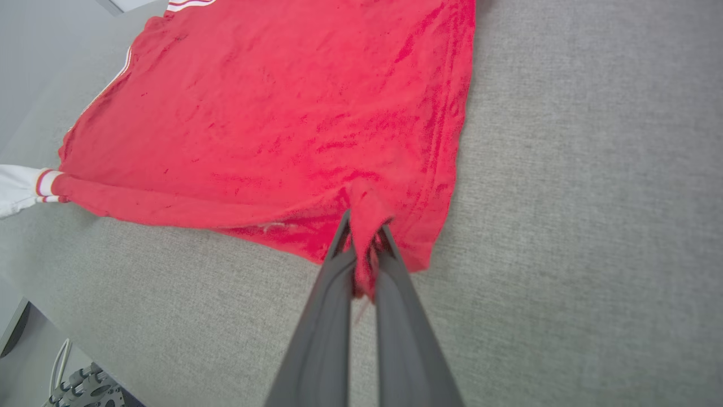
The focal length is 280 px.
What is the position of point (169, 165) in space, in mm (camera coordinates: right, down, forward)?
(-165, -31, 240)

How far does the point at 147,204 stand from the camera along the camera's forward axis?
8.94 inches

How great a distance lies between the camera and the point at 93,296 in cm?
23.3

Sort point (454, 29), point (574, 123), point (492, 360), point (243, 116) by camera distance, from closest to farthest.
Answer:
point (492, 360) → point (574, 123) → point (454, 29) → point (243, 116)

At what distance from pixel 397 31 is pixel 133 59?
0.348m

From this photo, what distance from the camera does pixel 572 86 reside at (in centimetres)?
16.3

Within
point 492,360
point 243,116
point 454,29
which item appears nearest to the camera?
point 492,360

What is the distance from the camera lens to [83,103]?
0.350m

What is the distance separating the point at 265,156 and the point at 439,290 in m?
0.151

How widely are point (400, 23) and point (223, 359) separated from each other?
10.66 inches

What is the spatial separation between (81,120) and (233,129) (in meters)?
0.254

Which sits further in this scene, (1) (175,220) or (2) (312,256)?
(1) (175,220)

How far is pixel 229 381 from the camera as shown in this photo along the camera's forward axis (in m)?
0.174

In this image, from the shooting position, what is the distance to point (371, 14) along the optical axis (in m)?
0.229

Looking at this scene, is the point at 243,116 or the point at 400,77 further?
the point at 243,116

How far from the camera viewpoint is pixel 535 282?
0.444ft

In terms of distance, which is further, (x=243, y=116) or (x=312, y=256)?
(x=243, y=116)

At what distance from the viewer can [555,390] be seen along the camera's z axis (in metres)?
0.121

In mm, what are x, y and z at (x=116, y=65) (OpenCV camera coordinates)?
(-328, -183, 364)

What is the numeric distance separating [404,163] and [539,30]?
0.442 feet

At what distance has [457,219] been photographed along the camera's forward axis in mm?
155

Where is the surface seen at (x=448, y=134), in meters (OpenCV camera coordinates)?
(0.054, -0.040, 0.170)

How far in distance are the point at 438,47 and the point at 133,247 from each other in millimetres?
288
